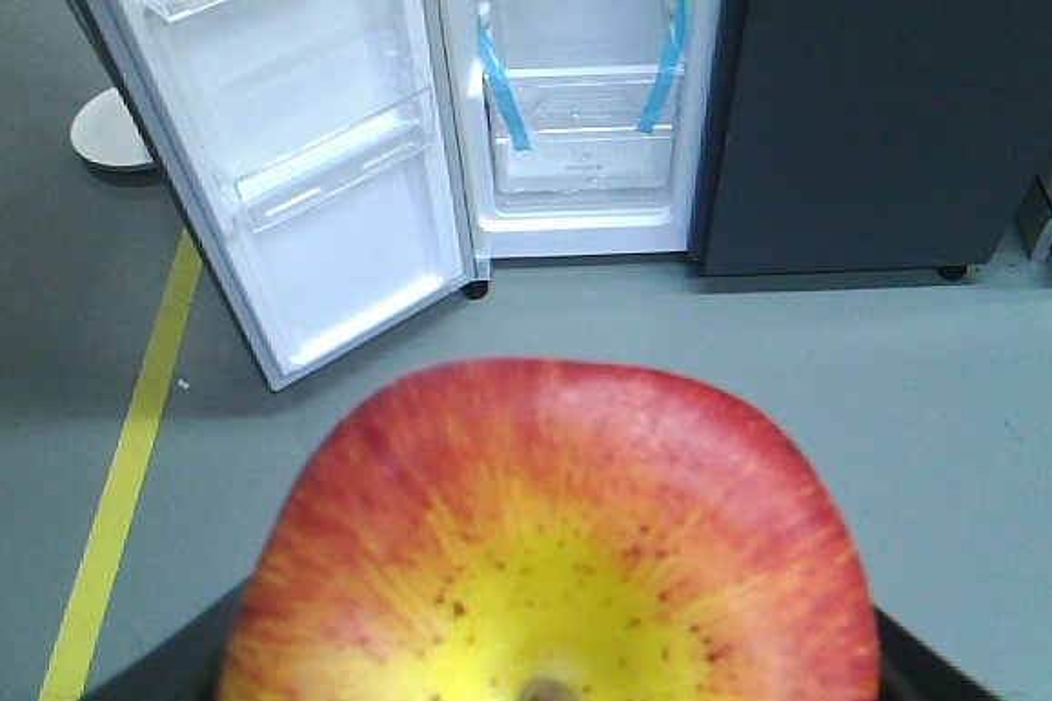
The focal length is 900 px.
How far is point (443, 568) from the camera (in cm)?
8.6
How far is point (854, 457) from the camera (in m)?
1.334
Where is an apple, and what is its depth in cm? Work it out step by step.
Location: (556, 629)
Endpoints: (241, 616), (874, 616)
Size in pixels = 874 - 241 = 633 px
True size ≈ 6.2 cm
Distance from the camera = focal length * true size / size in pixels = 900 * 6.2 / 633 = 8.8 cm
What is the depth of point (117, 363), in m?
1.486
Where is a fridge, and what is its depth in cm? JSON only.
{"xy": [354, 150], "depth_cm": 113.0}
